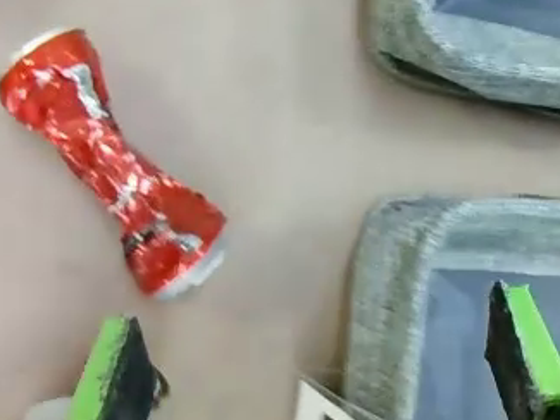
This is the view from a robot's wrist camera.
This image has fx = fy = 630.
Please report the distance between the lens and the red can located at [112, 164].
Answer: around 26.1 cm
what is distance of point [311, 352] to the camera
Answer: around 32.0 cm
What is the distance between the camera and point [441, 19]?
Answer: around 31.0 cm
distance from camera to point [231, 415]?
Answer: around 31.6 cm
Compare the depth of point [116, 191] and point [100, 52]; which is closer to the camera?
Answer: point [116, 191]
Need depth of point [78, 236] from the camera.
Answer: around 30.3 cm
